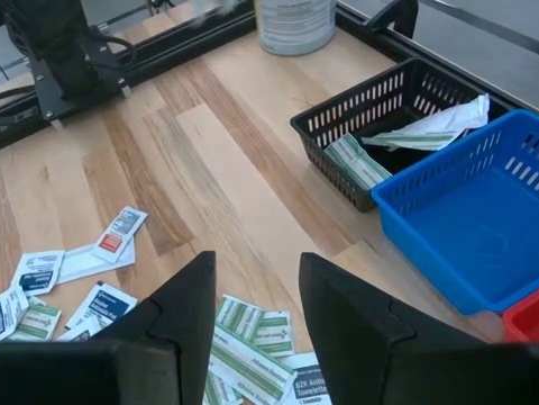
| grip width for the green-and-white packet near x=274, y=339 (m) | 0.028 |
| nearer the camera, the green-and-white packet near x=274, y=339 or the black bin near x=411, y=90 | green-and-white packet |
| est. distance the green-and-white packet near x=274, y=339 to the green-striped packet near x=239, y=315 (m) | 0.034 |
